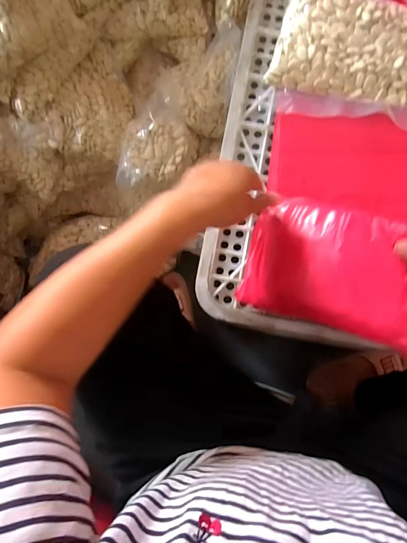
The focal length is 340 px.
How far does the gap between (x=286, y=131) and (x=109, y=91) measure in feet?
1.164

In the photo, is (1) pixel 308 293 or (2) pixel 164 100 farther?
(2) pixel 164 100

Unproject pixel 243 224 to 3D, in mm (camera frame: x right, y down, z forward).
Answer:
(62, -70, 510)

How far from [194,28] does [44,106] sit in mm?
297

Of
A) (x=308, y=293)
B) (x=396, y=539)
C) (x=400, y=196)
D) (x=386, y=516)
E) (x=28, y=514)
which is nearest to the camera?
(x=28, y=514)

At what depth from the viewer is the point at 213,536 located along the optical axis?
21.6 cm

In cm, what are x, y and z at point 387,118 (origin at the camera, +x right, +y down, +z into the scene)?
(25.8, -21.3, 46.7)

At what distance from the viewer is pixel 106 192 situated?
74.3 cm

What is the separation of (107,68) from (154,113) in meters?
0.116

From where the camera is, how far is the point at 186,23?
615mm

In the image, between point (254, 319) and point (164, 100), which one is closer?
point (254, 319)

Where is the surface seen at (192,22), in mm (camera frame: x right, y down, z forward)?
(-17, -430, 608)

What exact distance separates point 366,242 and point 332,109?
0.749ft

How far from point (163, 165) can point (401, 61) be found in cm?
39.7

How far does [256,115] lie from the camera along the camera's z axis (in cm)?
53.6

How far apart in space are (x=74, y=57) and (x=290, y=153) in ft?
1.369

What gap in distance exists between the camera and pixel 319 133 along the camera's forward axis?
48.9 centimetres

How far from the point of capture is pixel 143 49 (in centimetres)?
67.9

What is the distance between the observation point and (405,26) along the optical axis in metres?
0.500

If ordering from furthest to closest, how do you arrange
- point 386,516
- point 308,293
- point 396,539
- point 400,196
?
point 400,196 > point 308,293 > point 386,516 > point 396,539

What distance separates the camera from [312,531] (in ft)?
0.759

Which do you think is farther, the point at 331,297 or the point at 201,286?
the point at 201,286

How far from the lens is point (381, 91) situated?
1.626ft
